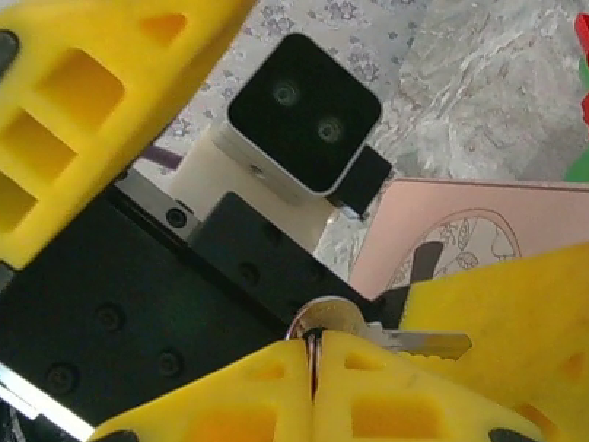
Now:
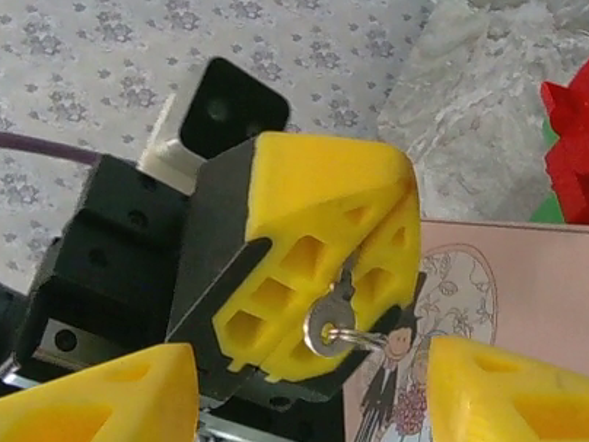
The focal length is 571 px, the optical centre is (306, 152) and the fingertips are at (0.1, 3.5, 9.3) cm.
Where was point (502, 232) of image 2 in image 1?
[531, 194]
